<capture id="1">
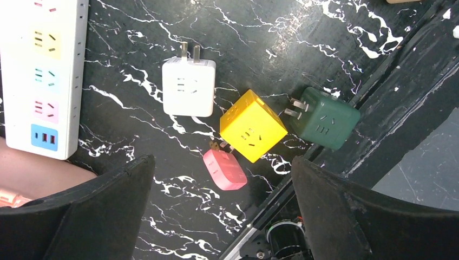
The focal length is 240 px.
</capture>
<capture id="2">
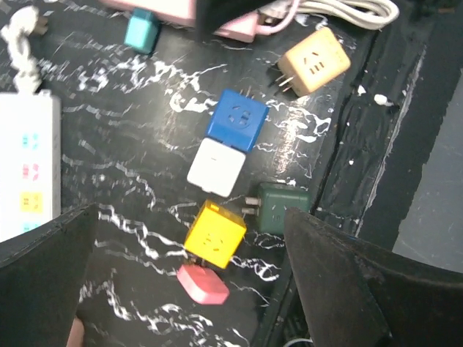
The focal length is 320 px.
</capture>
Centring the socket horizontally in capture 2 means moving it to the left.
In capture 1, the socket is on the left.
